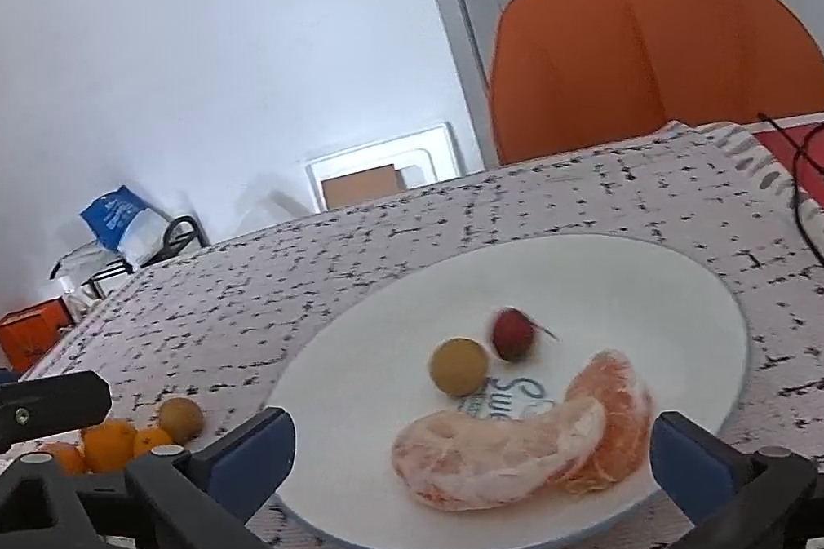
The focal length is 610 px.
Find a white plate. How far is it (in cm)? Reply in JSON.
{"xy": [635, 297], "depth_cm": 28.0}
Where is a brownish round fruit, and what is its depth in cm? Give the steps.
Location: (458, 367)
Edge pixels: (439, 388), (481, 346)
Apparent span = sqrt((481 - 439)^2 + (388 - 346)^2) = 59 px
True span: about 2.7 cm
Depth = focal length * true span / apparent span = 610 * 2.7 / 59 = 27.9 cm
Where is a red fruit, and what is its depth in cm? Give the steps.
Location: (513, 326)
Edge pixels: (505, 361), (521, 312)
Apparent span = sqrt((521 - 505)^2 + (361 - 312)^2) = 52 px
True span: about 2.4 cm
Depth = focal length * true span / apparent span = 610 * 2.4 / 52 = 28.2 cm
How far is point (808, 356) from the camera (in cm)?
23.7
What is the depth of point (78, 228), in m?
2.009
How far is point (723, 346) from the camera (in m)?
0.216
